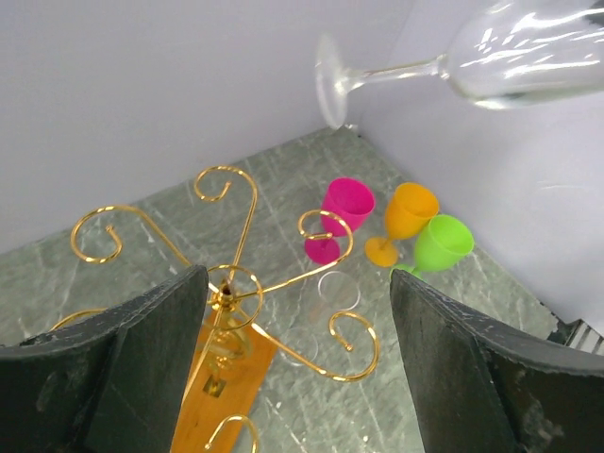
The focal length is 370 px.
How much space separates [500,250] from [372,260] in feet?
1.14

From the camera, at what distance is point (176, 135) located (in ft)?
2.13

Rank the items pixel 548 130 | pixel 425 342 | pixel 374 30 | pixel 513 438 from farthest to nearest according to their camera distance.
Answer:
pixel 374 30 > pixel 548 130 > pixel 425 342 > pixel 513 438

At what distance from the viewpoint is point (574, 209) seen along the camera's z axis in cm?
72.0

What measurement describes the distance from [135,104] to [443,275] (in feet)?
2.17

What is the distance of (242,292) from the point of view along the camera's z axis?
0.65 meters

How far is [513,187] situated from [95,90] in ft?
2.61

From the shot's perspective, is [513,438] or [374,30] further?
[374,30]

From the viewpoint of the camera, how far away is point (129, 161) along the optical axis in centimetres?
62.0

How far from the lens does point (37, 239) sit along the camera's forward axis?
0.61 m

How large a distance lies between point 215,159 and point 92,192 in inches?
9.63

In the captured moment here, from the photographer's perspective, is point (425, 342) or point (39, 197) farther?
point (39, 197)

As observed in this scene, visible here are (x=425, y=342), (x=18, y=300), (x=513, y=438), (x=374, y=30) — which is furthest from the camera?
(x=374, y=30)

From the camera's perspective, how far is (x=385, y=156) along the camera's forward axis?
1009 mm

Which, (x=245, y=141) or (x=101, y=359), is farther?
(x=245, y=141)

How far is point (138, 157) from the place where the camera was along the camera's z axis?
2.048ft

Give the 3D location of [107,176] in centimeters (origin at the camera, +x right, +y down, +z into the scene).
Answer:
(-32.2, -8.8, 61.0)

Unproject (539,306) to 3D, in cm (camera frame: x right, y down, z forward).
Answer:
(52.3, 16.9, 80.1)

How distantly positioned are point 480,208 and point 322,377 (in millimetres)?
555

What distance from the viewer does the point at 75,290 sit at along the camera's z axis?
0.58m

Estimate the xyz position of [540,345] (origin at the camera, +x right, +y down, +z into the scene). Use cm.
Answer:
(5.0, 2.4, 7.6)

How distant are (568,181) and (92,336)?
0.85 metres

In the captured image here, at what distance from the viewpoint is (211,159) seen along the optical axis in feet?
2.50
